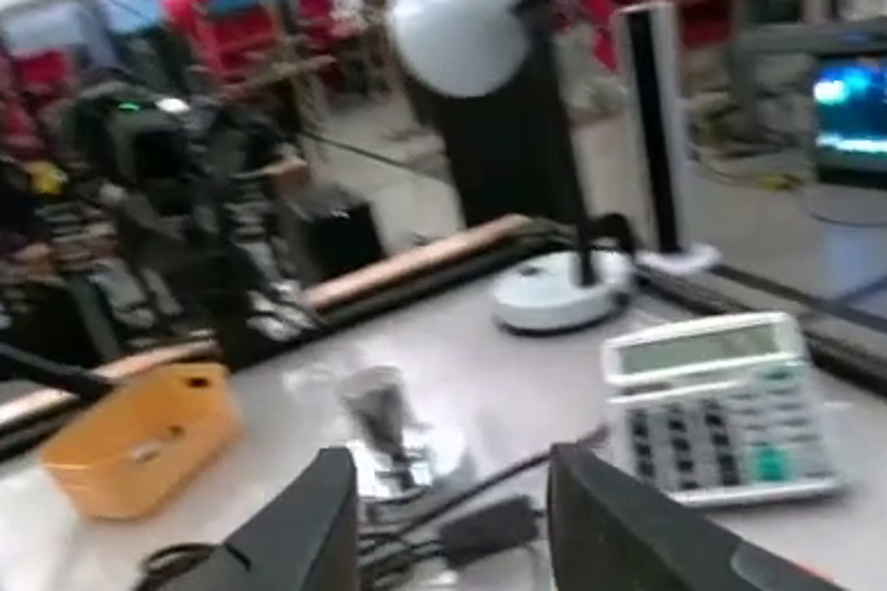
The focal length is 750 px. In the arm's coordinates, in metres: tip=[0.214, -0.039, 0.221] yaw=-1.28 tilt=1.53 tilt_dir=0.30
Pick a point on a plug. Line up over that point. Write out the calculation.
Plug: pixel (492, 530)
Going straight down, the gripper lands: below the image
Error right in the image ~ -0.008 m
Error up in the image ~ 0.256 m
Image right, in the arm's axes = (cos(yaw), sin(yaw)) = (cos(-1.28), sin(-1.28)) = (0.287, -0.958)
Image up, in the arm's axes = (-sin(yaw), cos(yaw)) = (0.958, 0.287)
Move = error right * image right + error up * image up = -0.008 * (0.287, -0.958) + 0.256 * (0.958, 0.287) = (0.243, 0.081) m
Target = tip + move = (0.214, -0.039) + (0.243, 0.081) = (0.457, 0.042) m
Length of the move = sqrt(0.243**2 + 0.081**2) = 0.256 m
Lined up before moving (within 0.02 m)? 0.256 >= 0.02, so no
